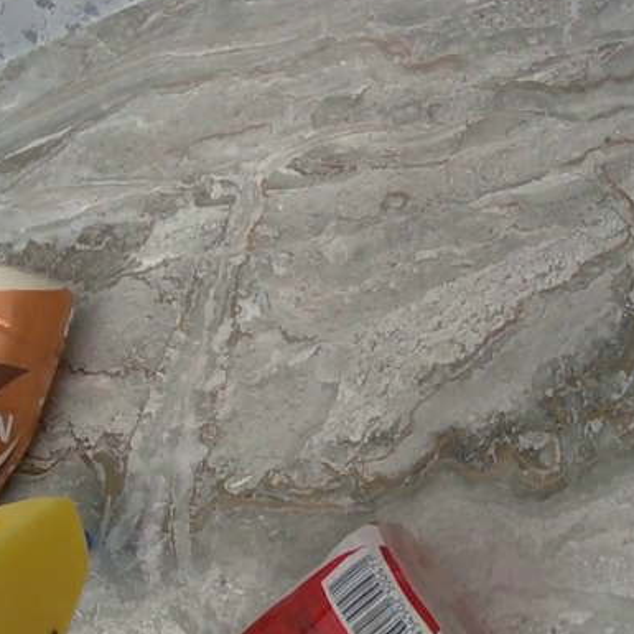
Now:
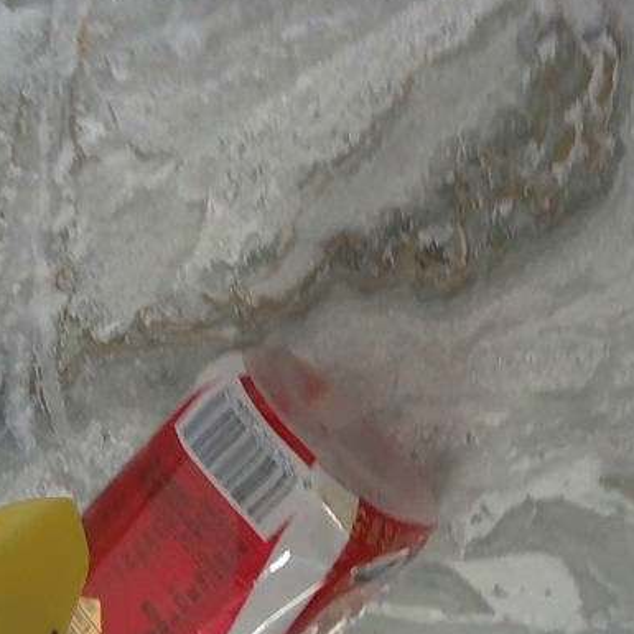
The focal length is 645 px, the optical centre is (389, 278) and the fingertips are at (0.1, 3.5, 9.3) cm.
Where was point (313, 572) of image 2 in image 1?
out of view
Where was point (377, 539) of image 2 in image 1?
out of view
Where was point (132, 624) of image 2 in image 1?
out of view
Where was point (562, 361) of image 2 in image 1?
out of view
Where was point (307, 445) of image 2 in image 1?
[433, 615]
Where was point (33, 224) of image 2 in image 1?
[189, 383]
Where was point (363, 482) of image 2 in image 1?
out of view
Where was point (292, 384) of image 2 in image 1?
[413, 558]
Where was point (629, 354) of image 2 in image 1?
out of view
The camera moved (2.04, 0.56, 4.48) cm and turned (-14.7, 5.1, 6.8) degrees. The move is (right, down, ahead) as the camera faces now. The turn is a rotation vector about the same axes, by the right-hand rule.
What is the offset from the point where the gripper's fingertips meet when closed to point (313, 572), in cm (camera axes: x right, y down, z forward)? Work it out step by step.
In image 1: out of view, so can't triangulate
Depth by eye ≈ 12.8 cm
Right of the camera = (x − centre x) × depth / focal length = (313 − 389) × 12.8 / 645 = -1.5 cm
Down from the camera = (y − centre y) × depth / focal length = (572 − 278) × 12.8 / 645 = 5.8 cm
Offset = (right, down, depth) − fingertips = (-1.5, 5.8, 12.8) − (0.1, 3.5, 9.3) = (-1.6, 2.3, 3.5) cm
Between the fingers? no
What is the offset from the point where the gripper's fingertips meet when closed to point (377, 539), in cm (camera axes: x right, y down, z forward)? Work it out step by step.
In image 1: out of view, so can't triangulate
Depth by eye ≈ 13.2 cm
Right of the camera = (x − centre x) × depth / focal length = (377 − 389) × 13.2 / 645 = -0.2 cm
Down from the camera = (y − centre y) × depth / focal length = (539 − 278) × 13.2 / 645 = 5.3 cm
Offset = (right, down, depth) − fingertips = (-0.2, 5.3, 13.2) − (0.1, 3.5, 9.3) = (-0.3, 1.8, 3.9) cm
Between the fingers? no
